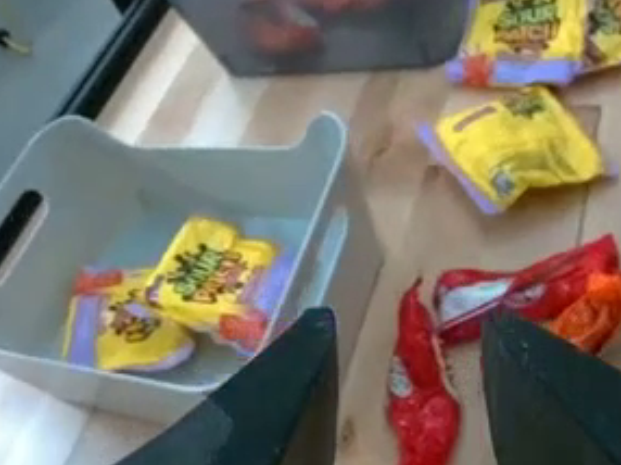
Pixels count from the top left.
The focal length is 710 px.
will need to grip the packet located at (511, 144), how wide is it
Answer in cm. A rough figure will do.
approximately 7cm
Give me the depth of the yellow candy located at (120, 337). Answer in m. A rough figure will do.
approximately 0.37m
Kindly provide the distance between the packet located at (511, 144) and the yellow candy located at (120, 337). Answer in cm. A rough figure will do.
approximately 22cm
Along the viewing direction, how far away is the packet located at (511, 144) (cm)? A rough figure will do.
approximately 35cm
